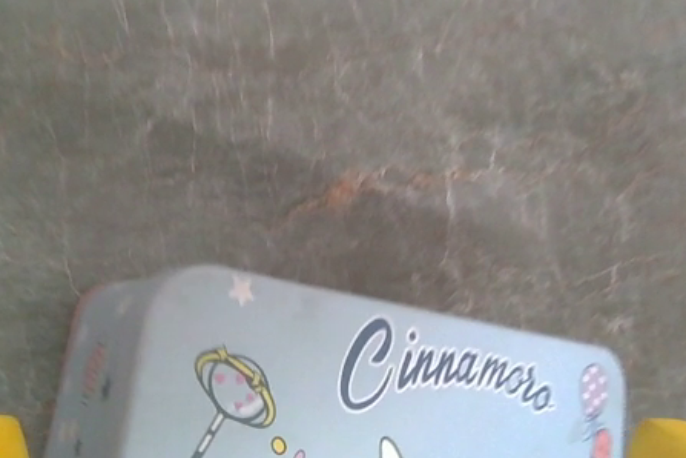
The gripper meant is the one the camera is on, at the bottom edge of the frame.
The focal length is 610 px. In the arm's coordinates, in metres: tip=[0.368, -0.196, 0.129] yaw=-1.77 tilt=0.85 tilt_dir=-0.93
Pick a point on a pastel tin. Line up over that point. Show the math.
Pastel tin: pixel (258, 432)
Spot straight below the gripper: (215, 414)
Offset right in the picture ≈ 0.010 m
Offset up in the picture ≈ -0.005 m
Picture right, in the arm's axes = (cos(yaw), sin(yaw)) = (cos(-1.77), sin(-1.77)) = (-0.198, -0.980)
Picture up, in the arm's axes = (-sin(yaw), cos(yaw)) = (0.980, -0.198)
Move = offset right × picture right + offset up × picture up = 0.010 × (-0.198, -0.980) + (-0.005) × (0.980, -0.198) = (-0.007, -0.009) m
New position = tip + move = (0.368, -0.196) + (-0.007, -0.009) = (0.361, -0.205) m
Length of the move = √((-0.007)² + (-0.009)²) = 0.011 m
Already lined up (within 0.02 m)? 0.011 < 0.02, so yes
